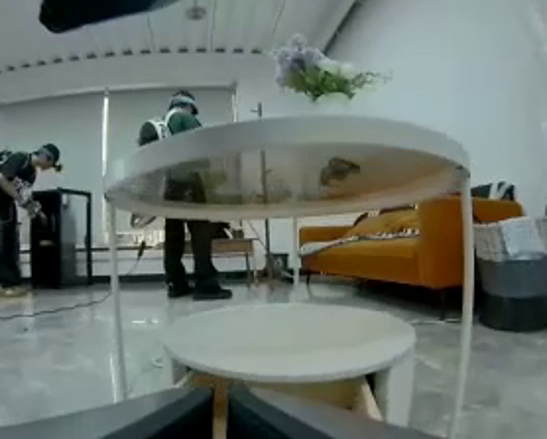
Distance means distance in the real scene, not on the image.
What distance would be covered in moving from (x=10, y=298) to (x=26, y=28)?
2.89 metres

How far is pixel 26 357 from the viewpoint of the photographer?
72.5cm

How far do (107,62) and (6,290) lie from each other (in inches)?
117.96

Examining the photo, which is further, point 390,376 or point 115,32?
point 115,32

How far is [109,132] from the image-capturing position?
10.913ft

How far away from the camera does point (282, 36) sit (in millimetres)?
3356

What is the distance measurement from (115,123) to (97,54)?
93.0 cm

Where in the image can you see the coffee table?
(288, 341)

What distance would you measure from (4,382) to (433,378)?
1131 mm

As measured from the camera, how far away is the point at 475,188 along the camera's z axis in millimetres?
1639

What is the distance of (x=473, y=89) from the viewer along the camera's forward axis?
163.2cm

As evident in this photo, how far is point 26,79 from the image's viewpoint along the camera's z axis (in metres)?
2.92

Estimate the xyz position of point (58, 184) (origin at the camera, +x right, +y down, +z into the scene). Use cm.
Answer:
(-267.2, -49.1, 311.0)

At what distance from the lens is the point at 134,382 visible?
25.28 inches

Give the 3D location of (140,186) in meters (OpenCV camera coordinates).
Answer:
(-0.155, -0.041, 0.325)

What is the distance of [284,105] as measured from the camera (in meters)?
3.79

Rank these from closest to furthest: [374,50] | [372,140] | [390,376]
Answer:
[372,140], [390,376], [374,50]

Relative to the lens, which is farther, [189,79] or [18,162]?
[189,79]
